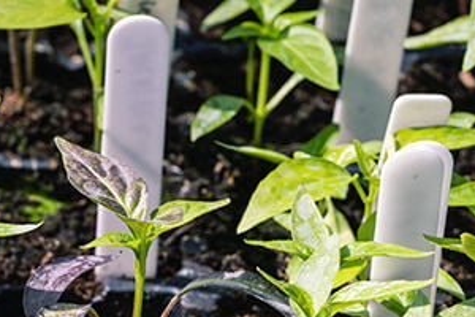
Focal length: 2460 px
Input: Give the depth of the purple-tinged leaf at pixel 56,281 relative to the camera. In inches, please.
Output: 26.3 inches or so.
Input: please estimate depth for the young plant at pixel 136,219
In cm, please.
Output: Roughly 66.2 centimeters.
